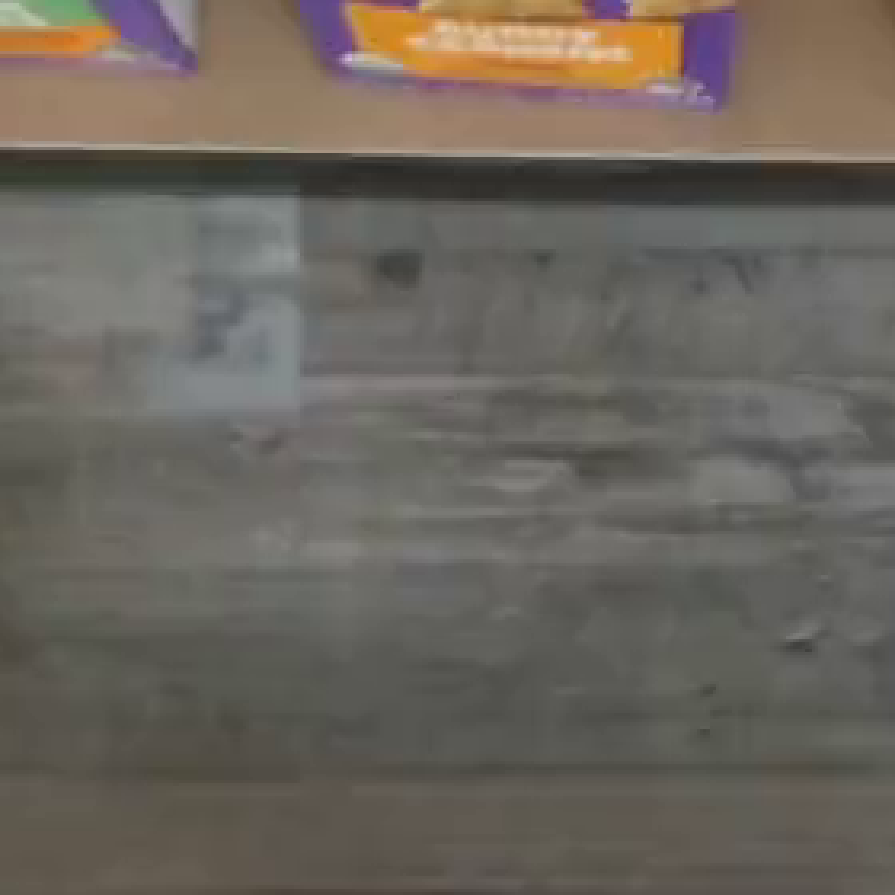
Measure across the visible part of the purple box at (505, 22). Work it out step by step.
Physical size ≈ 13.4 cm
Endpoints: (308, 22), (733, 22)
Apparent size = 733 - 308 = 425 px
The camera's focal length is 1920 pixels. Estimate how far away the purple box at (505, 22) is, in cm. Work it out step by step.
Distance from the camera = focal length × physical size / apparent size = 1920 × 13.4 / 425 = 60.5 cm
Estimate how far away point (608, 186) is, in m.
0.750
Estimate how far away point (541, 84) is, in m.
0.660
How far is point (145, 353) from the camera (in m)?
0.745
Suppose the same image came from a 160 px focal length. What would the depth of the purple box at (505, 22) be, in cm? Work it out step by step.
Distance from the camera = focal length × physical size / apparent size = 160 × 13.4 / 425 = 5.0 cm
